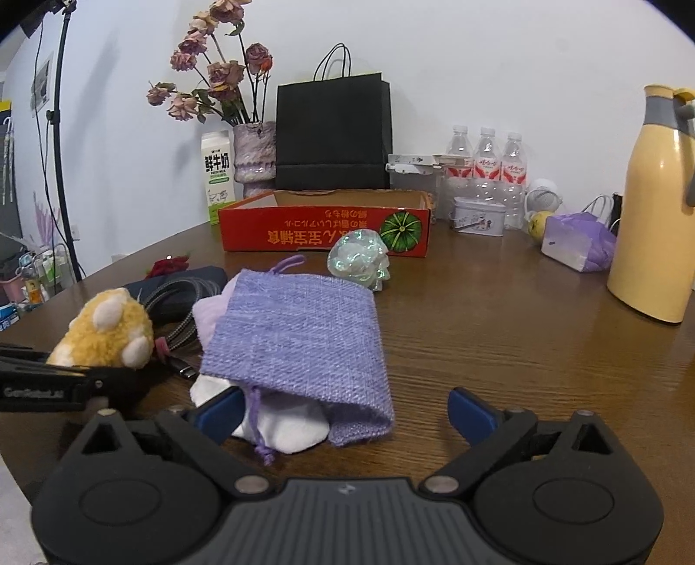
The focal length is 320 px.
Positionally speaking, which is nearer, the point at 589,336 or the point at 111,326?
the point at 111,326

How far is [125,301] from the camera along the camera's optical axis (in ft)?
0.597

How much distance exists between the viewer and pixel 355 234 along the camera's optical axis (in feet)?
1.095

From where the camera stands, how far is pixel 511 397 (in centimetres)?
19.6

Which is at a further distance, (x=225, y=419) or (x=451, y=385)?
(x=451, y=385)

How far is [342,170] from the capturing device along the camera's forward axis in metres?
0.641

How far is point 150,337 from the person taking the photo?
19.5 centimetres

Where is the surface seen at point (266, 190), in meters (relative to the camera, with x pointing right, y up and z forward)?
(-0.199, 0.298, 0.728)

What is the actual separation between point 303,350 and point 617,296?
0.426m

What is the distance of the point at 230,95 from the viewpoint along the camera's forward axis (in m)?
0.562

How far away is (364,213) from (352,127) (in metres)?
0.294

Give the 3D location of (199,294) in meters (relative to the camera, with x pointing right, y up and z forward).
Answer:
(-0.128, 0.016, 0.256)

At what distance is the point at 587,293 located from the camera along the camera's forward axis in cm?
34.8

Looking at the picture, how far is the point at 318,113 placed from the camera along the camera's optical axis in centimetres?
60.2

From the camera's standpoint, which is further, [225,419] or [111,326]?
[111,326]

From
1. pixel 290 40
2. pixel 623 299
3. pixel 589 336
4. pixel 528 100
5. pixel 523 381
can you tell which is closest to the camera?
pixel 523 381

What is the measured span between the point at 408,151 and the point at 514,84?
0.317m

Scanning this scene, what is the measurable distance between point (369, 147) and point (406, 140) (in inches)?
5.35

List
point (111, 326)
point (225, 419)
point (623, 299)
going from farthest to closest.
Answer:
point (623, 299), point (111, 326), point (225, 419)

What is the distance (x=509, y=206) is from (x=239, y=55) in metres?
0.825

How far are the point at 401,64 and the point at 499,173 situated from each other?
34.5 cm

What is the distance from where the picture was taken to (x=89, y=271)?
4.301 ft

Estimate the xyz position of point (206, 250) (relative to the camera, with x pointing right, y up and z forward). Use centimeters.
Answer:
(-25.2, 11.2, 52.7)
